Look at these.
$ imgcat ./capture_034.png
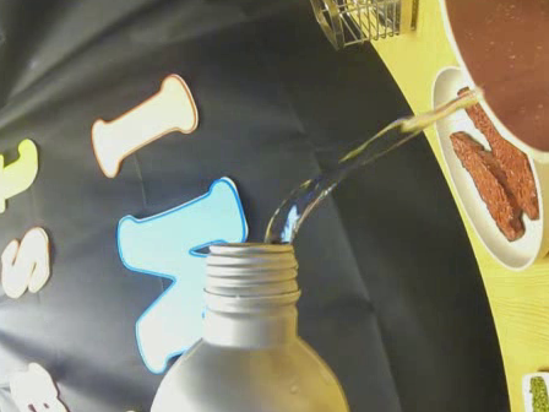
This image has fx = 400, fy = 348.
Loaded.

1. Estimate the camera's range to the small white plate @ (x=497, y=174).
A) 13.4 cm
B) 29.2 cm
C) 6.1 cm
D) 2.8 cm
B)
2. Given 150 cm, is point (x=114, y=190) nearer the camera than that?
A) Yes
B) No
A)
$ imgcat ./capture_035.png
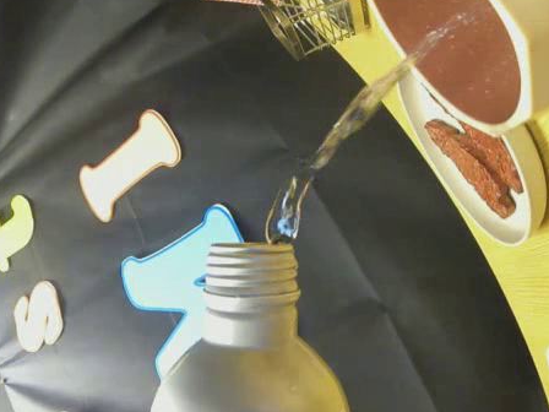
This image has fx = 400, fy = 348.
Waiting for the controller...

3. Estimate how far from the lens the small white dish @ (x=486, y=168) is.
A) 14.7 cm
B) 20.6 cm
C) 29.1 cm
C)
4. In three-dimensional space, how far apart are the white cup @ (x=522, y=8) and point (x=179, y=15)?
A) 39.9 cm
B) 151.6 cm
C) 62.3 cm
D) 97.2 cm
D)
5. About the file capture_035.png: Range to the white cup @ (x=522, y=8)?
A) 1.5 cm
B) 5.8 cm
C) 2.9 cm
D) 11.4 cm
B)
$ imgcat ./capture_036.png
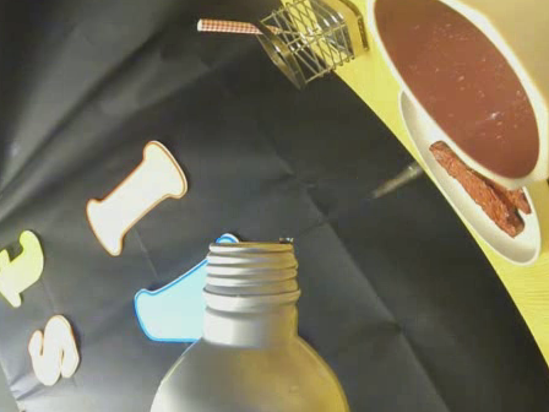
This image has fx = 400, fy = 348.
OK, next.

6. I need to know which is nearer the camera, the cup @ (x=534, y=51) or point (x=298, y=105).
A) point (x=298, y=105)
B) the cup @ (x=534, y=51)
B)
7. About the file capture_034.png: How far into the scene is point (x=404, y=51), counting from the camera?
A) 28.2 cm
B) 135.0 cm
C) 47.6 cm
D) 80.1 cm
C)
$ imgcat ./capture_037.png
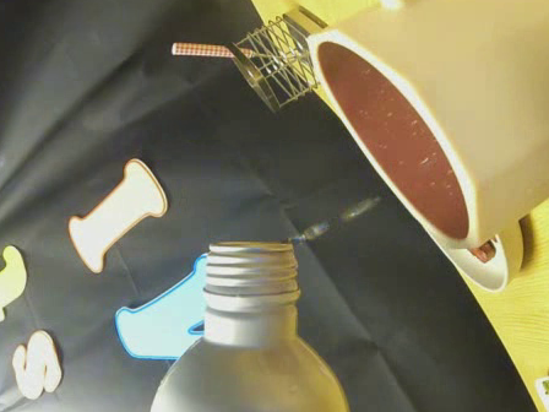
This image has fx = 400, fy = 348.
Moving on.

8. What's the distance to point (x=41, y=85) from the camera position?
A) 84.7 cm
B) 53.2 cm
A)
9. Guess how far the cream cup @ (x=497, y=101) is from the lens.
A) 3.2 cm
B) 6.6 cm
B)
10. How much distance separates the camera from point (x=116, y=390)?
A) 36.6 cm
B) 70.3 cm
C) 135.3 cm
B)
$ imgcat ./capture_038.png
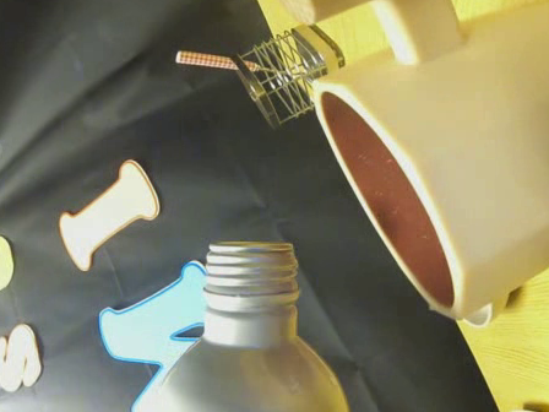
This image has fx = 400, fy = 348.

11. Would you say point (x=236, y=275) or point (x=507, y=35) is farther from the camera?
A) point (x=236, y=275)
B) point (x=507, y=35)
A)
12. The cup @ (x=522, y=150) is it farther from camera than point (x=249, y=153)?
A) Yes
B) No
B)
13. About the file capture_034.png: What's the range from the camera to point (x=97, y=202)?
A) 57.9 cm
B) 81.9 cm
B)
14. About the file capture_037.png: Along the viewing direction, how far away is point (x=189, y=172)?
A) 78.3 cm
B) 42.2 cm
A)
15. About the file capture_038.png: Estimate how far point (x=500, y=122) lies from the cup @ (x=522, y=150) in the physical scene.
0.7 cm
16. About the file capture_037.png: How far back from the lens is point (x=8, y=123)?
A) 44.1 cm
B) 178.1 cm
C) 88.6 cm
C)
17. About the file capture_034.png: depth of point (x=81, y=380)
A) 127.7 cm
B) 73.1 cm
B)
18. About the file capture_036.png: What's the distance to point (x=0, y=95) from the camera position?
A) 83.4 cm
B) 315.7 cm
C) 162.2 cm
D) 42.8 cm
A)
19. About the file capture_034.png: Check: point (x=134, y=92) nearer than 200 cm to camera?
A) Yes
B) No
A)
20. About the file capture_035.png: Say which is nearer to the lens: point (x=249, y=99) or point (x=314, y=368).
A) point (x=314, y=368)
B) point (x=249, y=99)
A)
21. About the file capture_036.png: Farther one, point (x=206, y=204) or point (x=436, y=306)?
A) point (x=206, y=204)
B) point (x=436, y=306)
A)
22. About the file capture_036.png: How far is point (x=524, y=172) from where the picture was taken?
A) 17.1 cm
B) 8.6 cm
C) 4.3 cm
B)
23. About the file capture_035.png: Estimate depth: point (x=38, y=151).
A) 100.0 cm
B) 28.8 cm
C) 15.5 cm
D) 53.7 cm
A)
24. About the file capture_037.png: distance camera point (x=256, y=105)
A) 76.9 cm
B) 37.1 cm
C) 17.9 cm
A)
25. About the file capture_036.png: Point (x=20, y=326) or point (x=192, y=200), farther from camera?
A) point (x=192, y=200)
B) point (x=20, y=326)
B)
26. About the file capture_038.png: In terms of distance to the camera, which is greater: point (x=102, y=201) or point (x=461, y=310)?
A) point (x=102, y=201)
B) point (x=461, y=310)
A)
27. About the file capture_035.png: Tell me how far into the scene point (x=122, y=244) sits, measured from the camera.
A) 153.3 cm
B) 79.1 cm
B)
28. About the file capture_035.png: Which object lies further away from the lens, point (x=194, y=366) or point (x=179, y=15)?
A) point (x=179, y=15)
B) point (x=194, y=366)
A)
